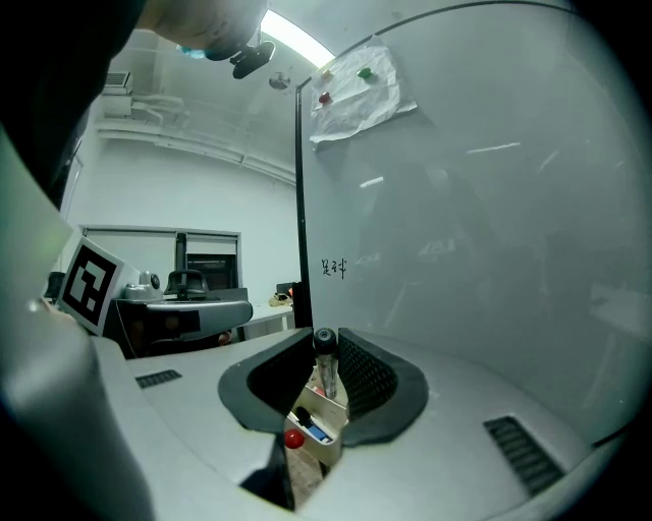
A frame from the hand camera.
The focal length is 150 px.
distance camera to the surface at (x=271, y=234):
238.0 cm
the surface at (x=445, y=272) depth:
14.3 cm
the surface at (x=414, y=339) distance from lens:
16.1 cm
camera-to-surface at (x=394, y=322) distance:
17.8 cm
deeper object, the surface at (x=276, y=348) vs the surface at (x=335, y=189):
The surface at (x=335, y=189)
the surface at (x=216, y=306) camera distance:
12.2 cm
